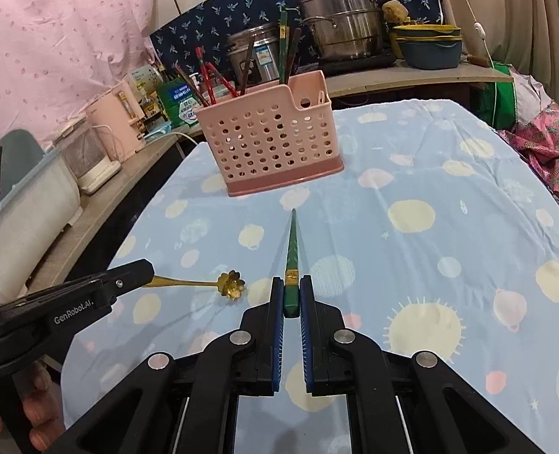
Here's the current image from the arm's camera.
Operator: quick q: the surface at (133, 324) under 0.2m from the cam? (yes/no)
Robot: No.
Operator: Give me the depth of the surface at (142, 150).
Robot: 0.767m.
Operator: Distance, the surface at (142, 150) to the surface at (427, 330)?
Robot: 0.888m.
Operator: Under 0.3m from the camera, the surface at (338, 98)? (yes/no)
Robot: No.
